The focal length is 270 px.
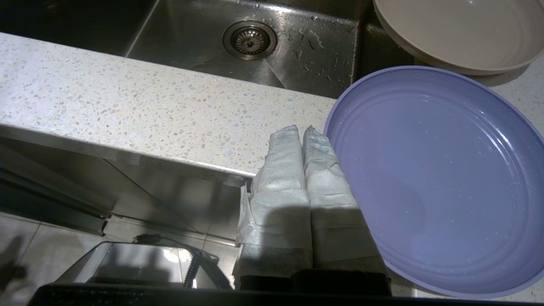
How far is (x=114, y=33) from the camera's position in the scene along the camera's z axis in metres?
0.525

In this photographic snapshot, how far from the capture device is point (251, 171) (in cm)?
24.0

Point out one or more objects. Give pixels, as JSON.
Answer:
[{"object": "purple plate", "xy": [437, 178]}]

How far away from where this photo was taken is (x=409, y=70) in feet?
0.845

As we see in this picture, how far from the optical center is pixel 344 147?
0.240 meters

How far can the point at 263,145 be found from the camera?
0.821 ft
